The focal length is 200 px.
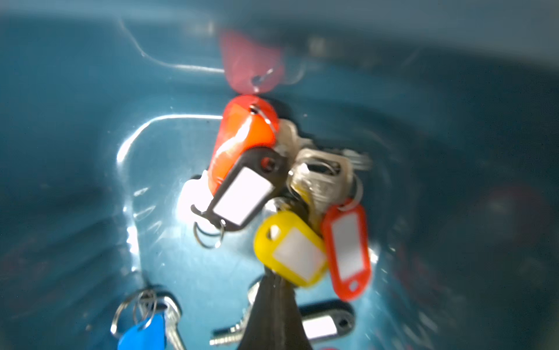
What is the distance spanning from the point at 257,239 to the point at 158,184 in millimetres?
58

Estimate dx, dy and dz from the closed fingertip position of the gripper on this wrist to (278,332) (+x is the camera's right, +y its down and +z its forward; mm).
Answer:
(0, -4, -33)

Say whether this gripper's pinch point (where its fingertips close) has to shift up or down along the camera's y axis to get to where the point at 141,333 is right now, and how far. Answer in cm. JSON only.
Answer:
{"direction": "down", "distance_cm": 3.1}

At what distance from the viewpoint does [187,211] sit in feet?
0.323

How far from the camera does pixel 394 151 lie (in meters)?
0.081

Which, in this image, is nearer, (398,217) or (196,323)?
(398,217)

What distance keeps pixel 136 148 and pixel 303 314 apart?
0.117 metres

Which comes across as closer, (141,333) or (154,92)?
(154,92)

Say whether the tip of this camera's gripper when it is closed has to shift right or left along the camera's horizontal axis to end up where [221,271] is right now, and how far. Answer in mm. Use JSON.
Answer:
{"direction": "left", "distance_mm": 31}

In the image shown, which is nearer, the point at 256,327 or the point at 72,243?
the point at 256,327

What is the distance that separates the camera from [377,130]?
0.264ft

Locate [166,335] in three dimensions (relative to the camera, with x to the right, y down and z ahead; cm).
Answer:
(-6.9, 9.5, 12.5)

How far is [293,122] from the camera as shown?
0.082 m

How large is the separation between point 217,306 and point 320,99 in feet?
0.389

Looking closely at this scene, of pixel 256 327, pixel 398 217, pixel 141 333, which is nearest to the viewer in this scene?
pixel 256 327

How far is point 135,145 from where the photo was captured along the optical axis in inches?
3.61

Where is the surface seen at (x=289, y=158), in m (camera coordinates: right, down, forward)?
(0.006, -0.006, 0.081)

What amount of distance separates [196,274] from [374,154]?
4.28 inches

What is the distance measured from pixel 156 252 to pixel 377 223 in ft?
0.380

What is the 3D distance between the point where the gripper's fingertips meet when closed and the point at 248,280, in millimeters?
20

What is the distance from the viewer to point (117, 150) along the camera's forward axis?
0.092 metres

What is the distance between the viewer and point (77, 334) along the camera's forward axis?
0.313ft

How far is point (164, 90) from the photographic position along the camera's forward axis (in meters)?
0.082

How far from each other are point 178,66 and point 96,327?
12.9 centimetres

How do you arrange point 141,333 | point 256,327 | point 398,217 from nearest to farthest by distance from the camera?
1. point 256,327
2. point 398,217
3. point 141,333

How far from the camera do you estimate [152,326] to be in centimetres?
11.3

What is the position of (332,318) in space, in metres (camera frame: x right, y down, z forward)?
(0.030, 0.072, 0.105)
